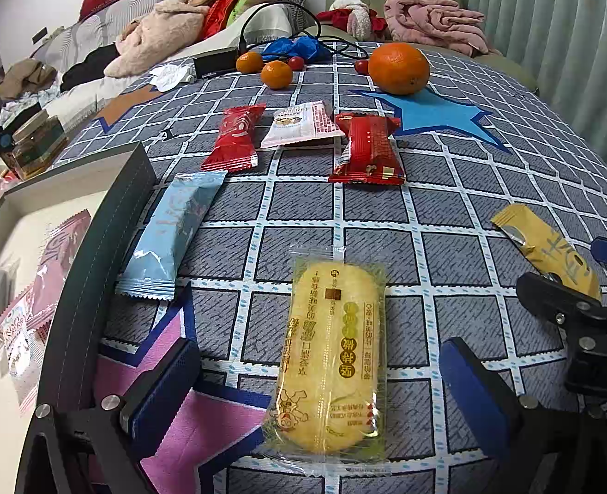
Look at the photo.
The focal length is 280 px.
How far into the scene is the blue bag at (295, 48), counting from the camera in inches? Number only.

13.6

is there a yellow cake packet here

Yes.

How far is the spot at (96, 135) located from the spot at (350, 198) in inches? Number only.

13.2

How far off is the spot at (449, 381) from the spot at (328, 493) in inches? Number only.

2.4

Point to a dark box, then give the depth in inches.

(109, 232), 5.2 inches

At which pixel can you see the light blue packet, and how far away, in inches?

(170, 233), 5.3 inches

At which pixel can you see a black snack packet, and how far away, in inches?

No black snack packet in view.

